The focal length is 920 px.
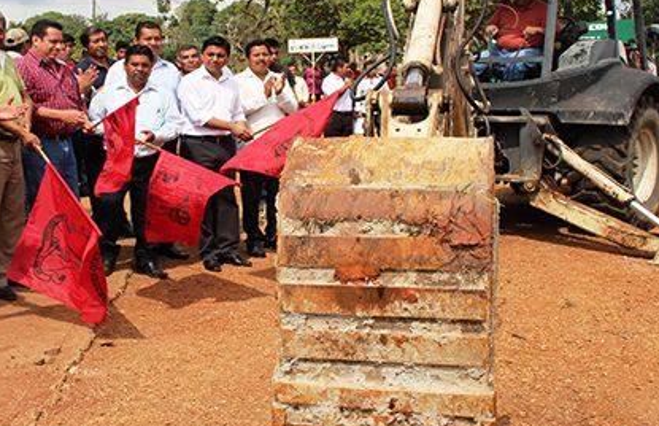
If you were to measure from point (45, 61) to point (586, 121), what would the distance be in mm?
4206

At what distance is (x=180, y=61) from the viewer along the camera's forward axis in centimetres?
882

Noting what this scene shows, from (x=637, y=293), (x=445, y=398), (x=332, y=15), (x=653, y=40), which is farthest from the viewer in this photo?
(x=332, y=15)

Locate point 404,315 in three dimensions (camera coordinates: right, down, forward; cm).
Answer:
(24, 33, 301)

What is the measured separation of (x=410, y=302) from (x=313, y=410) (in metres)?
0.48

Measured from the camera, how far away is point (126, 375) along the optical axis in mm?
4733

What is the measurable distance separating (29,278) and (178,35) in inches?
1701

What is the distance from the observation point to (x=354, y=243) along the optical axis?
3.02 meters

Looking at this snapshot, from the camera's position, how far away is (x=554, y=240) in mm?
7983

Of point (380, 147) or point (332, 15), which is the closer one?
point (380, 147)

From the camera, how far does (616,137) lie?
302 inches

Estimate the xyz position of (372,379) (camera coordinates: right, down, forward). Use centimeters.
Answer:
(14, 54, 305)

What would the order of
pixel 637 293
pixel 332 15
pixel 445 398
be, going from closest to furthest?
pixel 445 398, pixel 637 293, pixel 332 15

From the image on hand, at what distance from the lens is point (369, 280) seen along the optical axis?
3.01 m

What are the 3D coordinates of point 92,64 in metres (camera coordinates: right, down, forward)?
(-2.30, -1.44, 8.85)

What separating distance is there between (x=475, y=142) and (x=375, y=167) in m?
0.35

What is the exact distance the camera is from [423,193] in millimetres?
2990

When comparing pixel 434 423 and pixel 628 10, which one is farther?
pixel 628 10

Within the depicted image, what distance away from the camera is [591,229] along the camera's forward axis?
7235 millimetres

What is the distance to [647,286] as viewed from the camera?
6.43 meters

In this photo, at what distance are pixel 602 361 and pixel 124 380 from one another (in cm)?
249

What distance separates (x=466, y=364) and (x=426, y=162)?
67 centimetres
